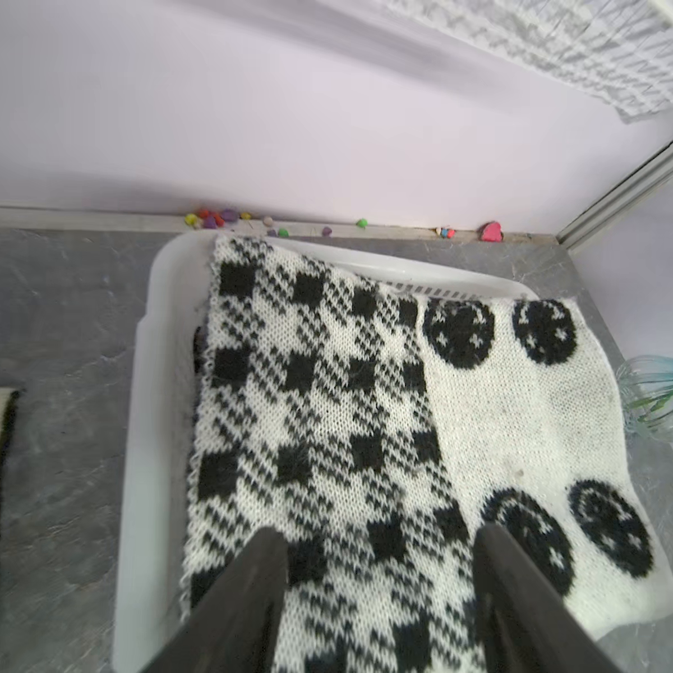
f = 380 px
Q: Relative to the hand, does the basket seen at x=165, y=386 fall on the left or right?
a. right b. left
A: b.
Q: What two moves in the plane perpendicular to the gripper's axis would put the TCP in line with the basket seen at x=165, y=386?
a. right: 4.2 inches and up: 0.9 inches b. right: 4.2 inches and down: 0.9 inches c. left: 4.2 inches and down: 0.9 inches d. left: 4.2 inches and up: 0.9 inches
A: c.
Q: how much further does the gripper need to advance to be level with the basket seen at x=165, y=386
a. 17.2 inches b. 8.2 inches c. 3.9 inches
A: c.
